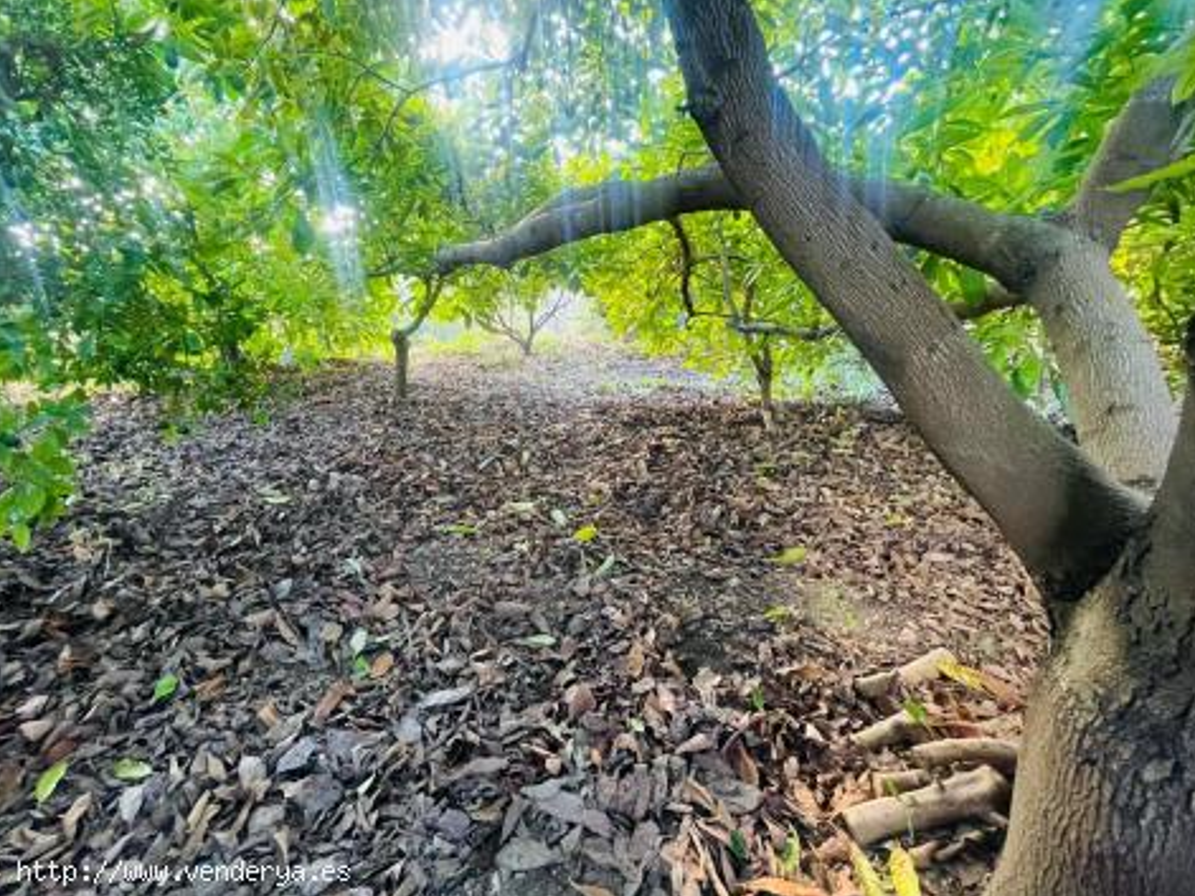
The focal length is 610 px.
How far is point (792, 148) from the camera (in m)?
1.062
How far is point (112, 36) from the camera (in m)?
1.486
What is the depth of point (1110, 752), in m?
0.787
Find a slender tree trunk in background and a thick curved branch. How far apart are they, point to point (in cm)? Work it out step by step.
Slender tree trunk in background: at (407, 336), depth ≈ 387.5 cm
Thick curved branch: at (978, 242), depth ≈ 123.6 cm
Gap across the image ≈ 184.6 cm
Depth gap = 387.5 − 123.6 = 263.9 cm
Total distance = √(gap across the image² + depth gap²) = √(184.6² + 263.9²) = 322.1 cm
